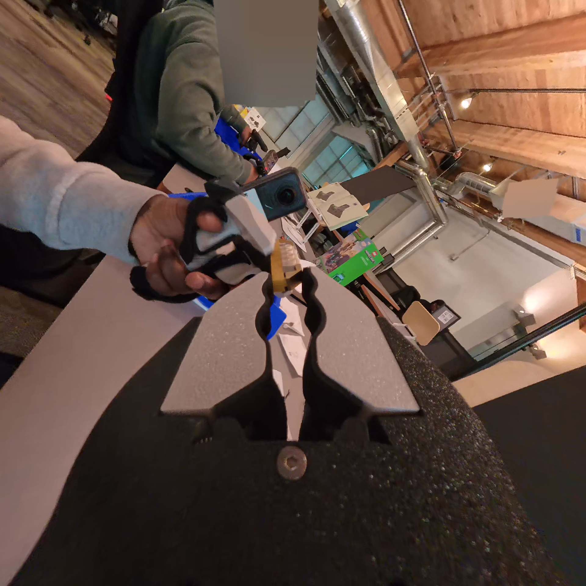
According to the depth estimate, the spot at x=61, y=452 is 8.1 inches from the camera.
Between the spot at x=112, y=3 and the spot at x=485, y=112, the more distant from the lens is the spot at x=485, y=112.
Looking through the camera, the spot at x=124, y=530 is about 1.6 inches away.
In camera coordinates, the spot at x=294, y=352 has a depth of 23.0 inches.
